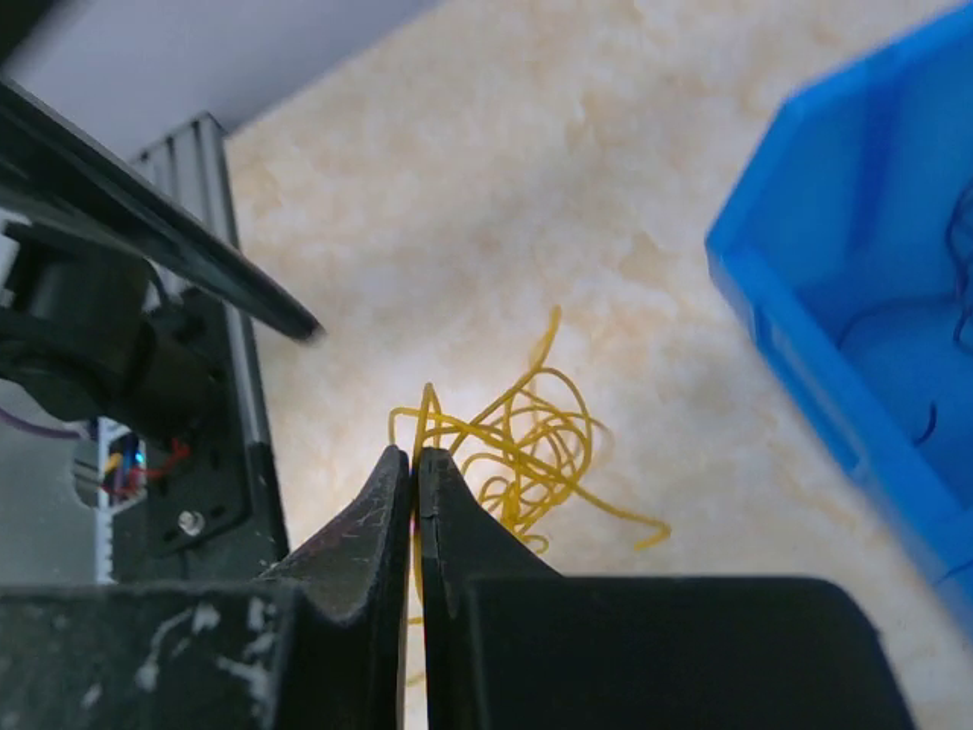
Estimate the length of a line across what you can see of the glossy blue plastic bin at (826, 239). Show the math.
Real size ≈ 16.7 cm
Opposite edges: (896, 43), (896, 530)
Apparent size = 530 − 43 = 487 px
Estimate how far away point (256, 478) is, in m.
0.396
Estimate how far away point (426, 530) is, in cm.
9.7
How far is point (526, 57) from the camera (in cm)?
46.6
